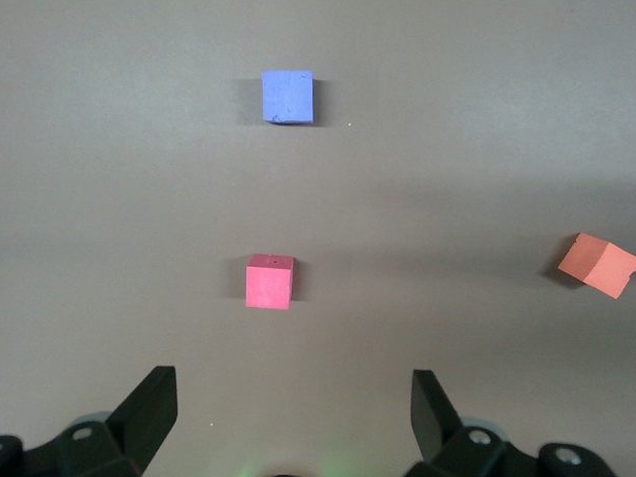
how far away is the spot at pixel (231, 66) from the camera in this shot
534 millimetres

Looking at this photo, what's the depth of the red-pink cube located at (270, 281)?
546 millimetres

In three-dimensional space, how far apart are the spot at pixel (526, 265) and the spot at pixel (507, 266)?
29 millimetres

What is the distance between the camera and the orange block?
538 millimetres

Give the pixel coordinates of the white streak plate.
This photo doesn't show any white streak plate.

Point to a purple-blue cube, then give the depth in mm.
(288, 98), 486 millimetres

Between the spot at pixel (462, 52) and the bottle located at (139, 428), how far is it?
I don't see the bottle anywhere in the frame.

